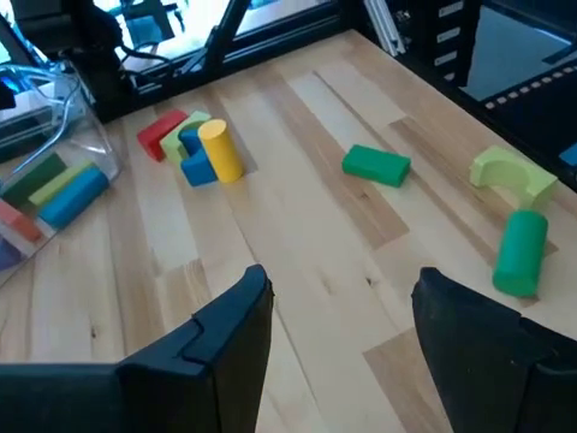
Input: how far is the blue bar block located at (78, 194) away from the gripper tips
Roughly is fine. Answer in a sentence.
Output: The blue bar block located at (78, 194) lies roughly 398 mm from the fingertips.
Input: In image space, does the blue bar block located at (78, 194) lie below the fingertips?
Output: No.
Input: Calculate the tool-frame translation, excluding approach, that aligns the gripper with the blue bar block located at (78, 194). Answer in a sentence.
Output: Aligning the claw with the blue bar block located at (78, 194) in the end effector's frame takes 254 mm to the left and 59 mm down.
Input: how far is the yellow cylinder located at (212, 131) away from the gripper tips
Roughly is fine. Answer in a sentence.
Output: The yellow cylinder located at (212, 131) lies roughly 303 mm from the fingertips.
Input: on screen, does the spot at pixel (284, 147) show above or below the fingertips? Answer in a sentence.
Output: The spot at pixel (284, 147) appears above the fingertips in the photo.
